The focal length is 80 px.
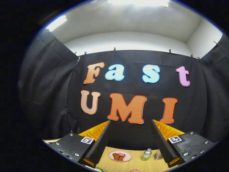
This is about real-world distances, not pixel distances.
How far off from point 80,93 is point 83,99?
13.6cm

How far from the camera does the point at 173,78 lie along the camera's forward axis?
2.146ft

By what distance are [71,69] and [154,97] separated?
51.13 inches

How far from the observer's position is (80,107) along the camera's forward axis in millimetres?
918

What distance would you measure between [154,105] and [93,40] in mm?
2564

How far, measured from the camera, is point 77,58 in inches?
50.24

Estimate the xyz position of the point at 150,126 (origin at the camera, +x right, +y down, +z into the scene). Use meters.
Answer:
(0.302, 0.424, 0.564)

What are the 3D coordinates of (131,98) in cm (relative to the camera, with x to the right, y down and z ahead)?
(16.3, 13.3, 71.6)

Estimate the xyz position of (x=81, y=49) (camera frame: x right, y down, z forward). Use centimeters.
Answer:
(-105.1, -120.2, 194.0)

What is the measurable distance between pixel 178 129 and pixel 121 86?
0.79 meters

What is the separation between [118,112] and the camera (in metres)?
0.71

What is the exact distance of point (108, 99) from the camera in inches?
31.35

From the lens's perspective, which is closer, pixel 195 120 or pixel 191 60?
pixel 195 120

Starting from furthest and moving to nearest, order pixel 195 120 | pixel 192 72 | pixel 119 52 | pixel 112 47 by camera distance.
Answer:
pixel 112 47, pixel 119 52, pixel 192 72, pixel 195 120

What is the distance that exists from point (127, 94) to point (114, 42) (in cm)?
180.8

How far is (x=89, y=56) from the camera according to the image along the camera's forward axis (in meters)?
1.19

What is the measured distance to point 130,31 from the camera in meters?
1.92

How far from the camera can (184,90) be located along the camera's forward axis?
22.50 inches

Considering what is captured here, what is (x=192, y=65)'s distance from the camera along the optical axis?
625 millimetres

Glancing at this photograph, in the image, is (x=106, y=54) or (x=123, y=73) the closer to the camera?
(x=123, y=73)

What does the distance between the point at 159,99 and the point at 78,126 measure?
3.682 feet

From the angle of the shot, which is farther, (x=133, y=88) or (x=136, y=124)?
(x=133, y=88)

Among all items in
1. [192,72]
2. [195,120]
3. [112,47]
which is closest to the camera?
[195,120]
